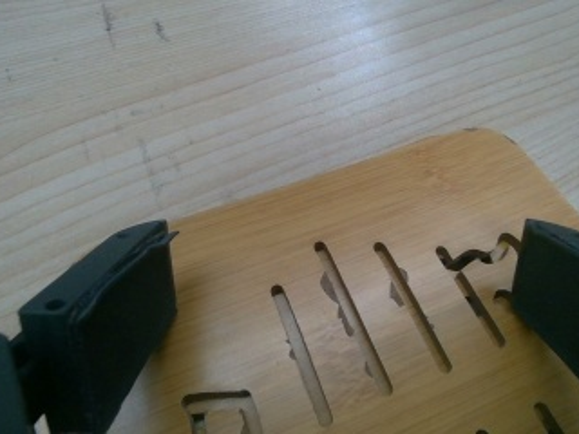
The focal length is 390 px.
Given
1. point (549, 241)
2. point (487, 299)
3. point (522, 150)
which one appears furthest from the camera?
point (522, 150)

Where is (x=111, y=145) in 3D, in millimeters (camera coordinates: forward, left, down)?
(141, 63, -25)

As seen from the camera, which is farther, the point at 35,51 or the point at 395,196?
the point at 35,51

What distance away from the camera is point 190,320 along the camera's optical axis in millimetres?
99

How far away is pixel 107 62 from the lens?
6.51 inches

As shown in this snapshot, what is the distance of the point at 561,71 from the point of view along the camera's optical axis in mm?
155

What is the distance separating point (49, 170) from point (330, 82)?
0.107 metres

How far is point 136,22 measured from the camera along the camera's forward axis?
179mm

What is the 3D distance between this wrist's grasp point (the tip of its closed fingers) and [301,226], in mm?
11

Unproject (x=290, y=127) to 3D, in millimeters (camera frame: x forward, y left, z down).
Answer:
(143, 0, -33)

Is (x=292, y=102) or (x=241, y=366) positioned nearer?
(x=241, y=366)

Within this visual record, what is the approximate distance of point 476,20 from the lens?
6.84 inches

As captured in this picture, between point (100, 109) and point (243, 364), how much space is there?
0.113 meters

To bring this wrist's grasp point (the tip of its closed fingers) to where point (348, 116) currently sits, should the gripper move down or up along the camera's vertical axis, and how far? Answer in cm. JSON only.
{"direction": "up", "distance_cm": 4.5}

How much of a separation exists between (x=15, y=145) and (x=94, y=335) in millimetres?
115

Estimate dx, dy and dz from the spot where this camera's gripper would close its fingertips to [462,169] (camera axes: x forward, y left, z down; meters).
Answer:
(0.008, -0.041, -0.023)

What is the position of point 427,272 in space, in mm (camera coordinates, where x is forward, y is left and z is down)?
(104, -37, 15)

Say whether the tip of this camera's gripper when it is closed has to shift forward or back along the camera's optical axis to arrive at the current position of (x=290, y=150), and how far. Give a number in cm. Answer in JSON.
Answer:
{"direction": "forward", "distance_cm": 2.4}

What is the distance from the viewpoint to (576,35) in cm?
16.6

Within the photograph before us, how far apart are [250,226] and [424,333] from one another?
0.178 ft

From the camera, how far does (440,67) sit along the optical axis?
15.8 centimetres

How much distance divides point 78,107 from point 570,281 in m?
0.165

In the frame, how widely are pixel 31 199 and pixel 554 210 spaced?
16.3 cm

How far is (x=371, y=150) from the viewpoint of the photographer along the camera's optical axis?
13.6 centimetres

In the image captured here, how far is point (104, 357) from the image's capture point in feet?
0.208

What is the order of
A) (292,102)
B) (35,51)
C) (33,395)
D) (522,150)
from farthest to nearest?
(35,51) → (292,102) → (522,150) → (33,395)

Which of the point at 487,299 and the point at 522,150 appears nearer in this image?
the point at 487,299
